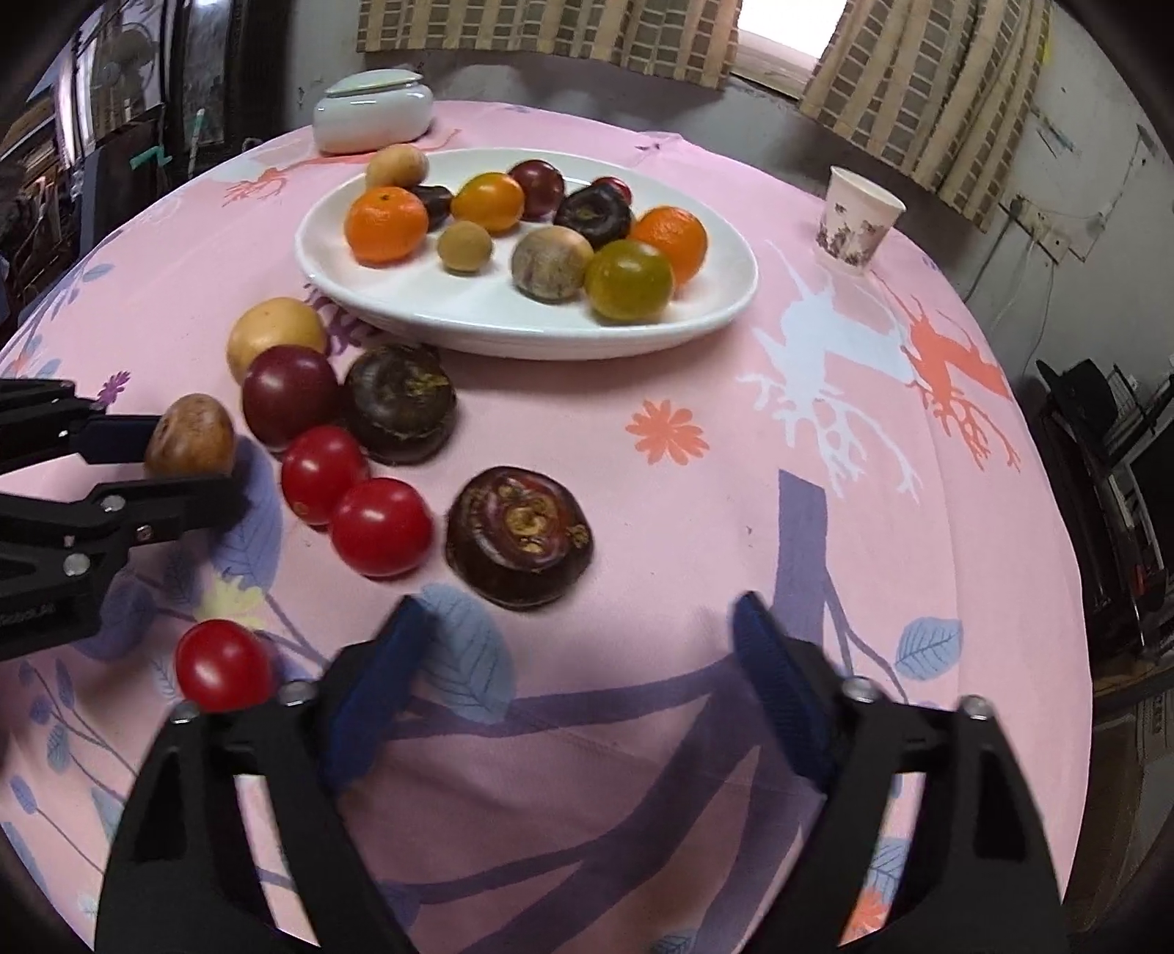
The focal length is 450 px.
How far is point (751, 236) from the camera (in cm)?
31.1
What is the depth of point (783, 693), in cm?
7.8
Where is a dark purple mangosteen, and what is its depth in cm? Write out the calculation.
Position in the image: (519, 540)
Edge pixels: (462, 489), (571, 585)
Size in the image = sqrt((571 - 462)**2 + (585 - 489)**2) = 145 px
Real size ~ 4.1 cm
Distance = focal length * real size / size in the image = 450 * 4.1 / 145 = 12.7 cm
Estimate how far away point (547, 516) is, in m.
0.127
